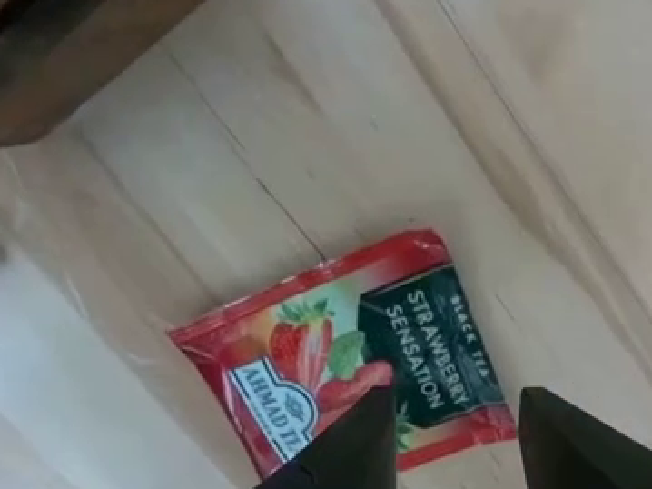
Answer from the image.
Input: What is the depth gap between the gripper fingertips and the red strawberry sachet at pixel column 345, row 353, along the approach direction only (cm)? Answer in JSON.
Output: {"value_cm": 4.6}
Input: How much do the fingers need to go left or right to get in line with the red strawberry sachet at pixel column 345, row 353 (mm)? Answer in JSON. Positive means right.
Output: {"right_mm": -25}
